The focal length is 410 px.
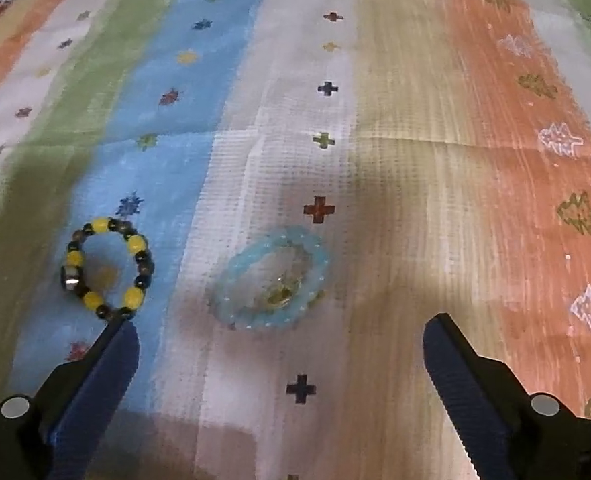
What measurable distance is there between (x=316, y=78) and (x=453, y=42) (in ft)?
0.469

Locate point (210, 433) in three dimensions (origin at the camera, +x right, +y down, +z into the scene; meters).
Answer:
(-0.046, 0.107, 0.206)

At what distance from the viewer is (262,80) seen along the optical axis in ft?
1.094

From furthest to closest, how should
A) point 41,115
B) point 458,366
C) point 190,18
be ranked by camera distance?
1. point 190,18
2. point 41,115
3. point 458,366

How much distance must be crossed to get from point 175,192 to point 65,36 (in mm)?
339

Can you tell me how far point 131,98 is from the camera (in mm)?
346

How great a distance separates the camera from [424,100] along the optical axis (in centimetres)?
30.3

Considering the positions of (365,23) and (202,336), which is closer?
(202,336)

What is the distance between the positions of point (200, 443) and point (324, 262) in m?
0.129

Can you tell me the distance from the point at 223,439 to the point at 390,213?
0.169 m

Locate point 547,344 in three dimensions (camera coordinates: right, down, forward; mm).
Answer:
(150, 64, 207)

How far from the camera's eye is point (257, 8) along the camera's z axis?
39.4cm

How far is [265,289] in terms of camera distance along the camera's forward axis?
0.243 m

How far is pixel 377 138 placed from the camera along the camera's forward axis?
11.37 inches

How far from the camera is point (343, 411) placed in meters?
0.204

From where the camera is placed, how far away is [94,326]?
0.242 meters

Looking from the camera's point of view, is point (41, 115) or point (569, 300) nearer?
point (569, 300)

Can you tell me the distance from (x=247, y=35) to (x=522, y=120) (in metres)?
0.267

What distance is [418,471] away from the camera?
0.182 meters

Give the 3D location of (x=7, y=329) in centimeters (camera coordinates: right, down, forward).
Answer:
(-20.7, 6.8, 24.0)

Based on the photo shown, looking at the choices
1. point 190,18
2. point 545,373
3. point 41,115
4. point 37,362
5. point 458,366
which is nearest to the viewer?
point 458,366

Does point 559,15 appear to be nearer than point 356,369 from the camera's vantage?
No

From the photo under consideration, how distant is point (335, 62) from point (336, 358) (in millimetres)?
247
